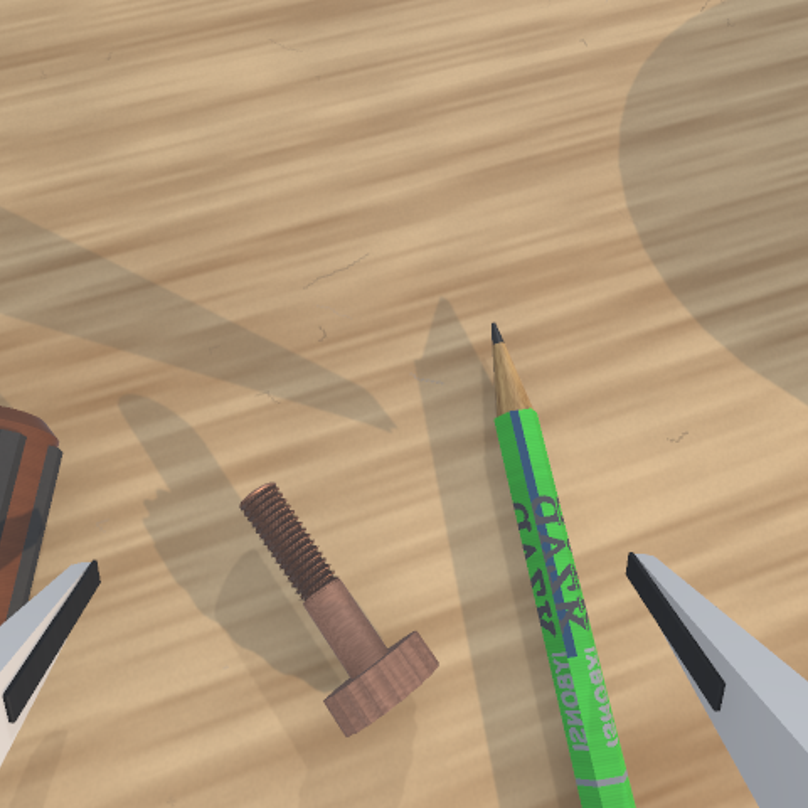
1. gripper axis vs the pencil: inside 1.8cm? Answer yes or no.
no
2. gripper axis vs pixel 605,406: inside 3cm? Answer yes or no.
no
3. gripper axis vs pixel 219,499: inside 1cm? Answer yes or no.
no
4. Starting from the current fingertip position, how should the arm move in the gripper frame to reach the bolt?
0cm to the left, 1cm down, 0cm back
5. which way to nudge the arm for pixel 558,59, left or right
right
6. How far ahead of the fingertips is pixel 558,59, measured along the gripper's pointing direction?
around 10cm
